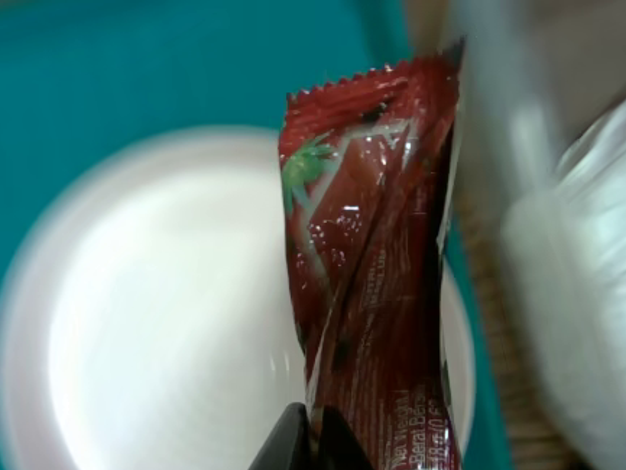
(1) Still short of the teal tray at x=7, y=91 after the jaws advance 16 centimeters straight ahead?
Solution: No
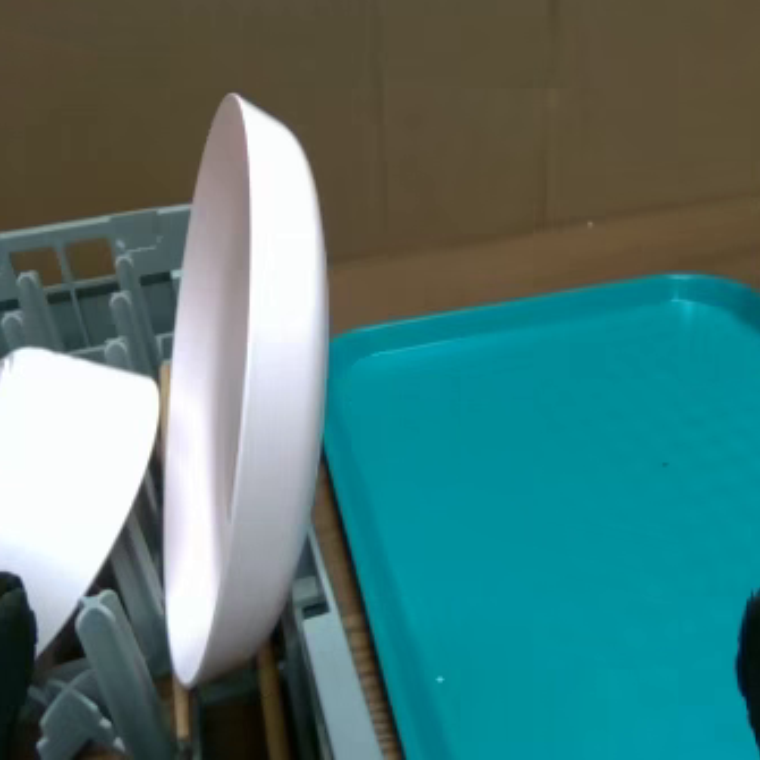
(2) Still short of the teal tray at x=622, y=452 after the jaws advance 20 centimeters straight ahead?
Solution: Yes
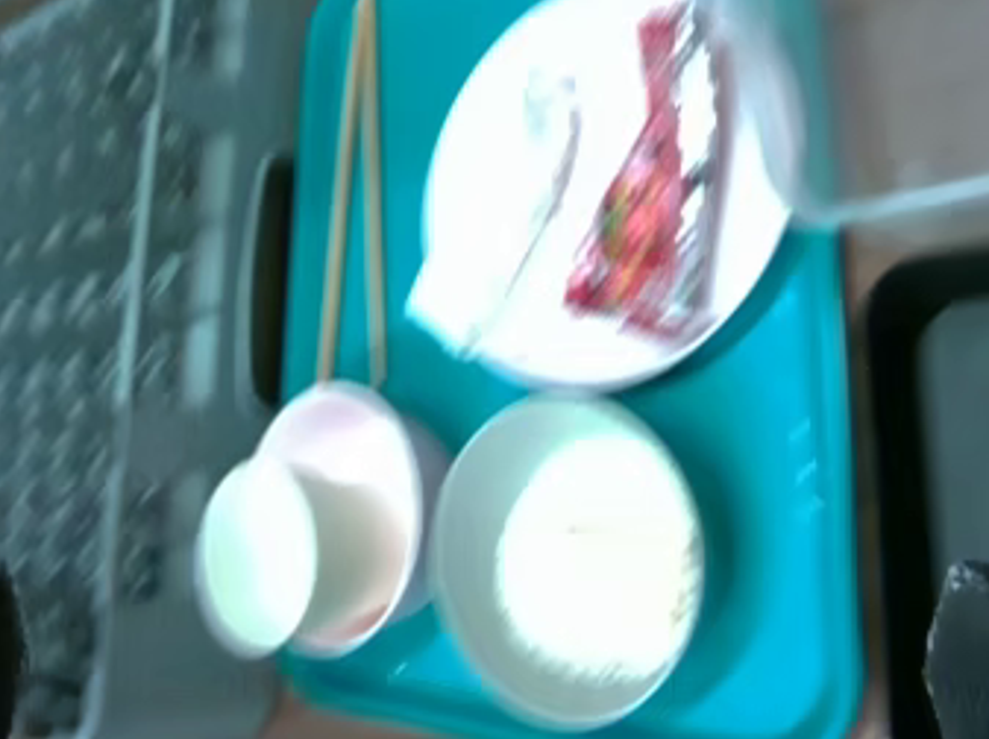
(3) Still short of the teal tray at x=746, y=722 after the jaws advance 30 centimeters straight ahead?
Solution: No
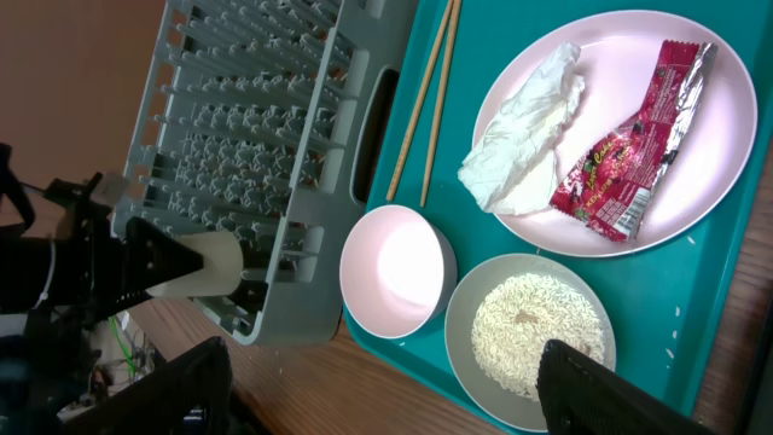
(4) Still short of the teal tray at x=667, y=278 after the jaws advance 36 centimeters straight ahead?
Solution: No
